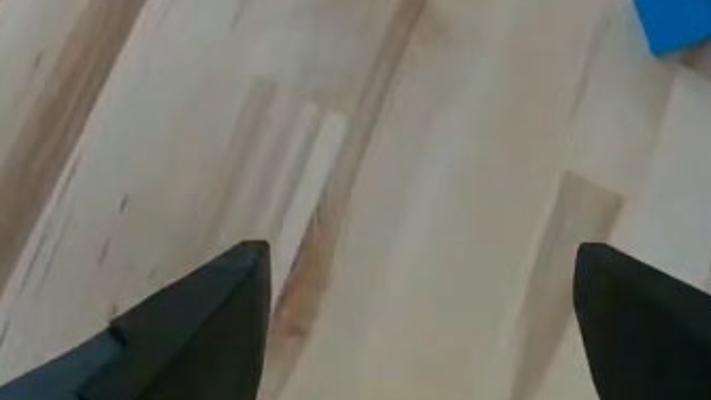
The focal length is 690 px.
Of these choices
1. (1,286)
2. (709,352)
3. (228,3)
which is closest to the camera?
(709,352)

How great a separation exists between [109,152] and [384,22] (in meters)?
0.116

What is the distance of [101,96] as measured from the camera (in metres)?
0.245

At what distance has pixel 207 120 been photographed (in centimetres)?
25.4

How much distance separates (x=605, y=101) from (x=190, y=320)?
259 millimetres

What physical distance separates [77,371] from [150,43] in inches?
8.03

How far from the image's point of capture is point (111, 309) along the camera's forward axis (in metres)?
0.243

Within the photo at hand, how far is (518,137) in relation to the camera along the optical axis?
285mm

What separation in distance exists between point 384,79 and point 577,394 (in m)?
0.151

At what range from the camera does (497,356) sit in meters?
0.277

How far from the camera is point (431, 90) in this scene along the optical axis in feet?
0.907

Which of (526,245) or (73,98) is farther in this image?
(526,245)

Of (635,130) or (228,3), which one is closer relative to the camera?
(228,3)

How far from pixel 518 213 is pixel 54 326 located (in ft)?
0.586

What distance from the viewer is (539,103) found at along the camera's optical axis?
0.946ft

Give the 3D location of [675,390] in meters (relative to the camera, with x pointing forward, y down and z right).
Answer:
(0.080, 0.022, 0.037)

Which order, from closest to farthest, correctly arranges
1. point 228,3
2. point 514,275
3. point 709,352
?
point 709,352, point 228,3, point 514,275

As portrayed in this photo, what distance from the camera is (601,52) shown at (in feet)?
0.974

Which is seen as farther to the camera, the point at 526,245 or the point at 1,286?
the point at 526,245

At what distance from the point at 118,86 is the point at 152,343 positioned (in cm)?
19.5

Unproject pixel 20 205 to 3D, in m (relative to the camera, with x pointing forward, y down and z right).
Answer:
(0.237, 0.002, -0.114)

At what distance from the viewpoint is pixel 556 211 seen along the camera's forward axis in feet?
0.942

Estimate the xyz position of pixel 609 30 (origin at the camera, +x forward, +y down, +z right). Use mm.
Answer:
(299, -75, 113)
